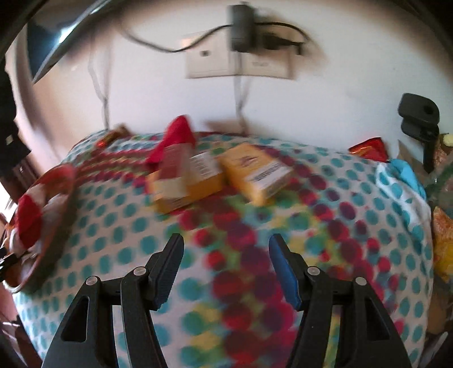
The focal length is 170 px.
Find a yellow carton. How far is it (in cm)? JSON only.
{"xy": [258, 175], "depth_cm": 19.4}
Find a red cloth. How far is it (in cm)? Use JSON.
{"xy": [178, 132], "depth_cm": 24.5}
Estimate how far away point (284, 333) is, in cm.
10.6
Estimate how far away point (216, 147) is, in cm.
29.2
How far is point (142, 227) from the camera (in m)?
0.193
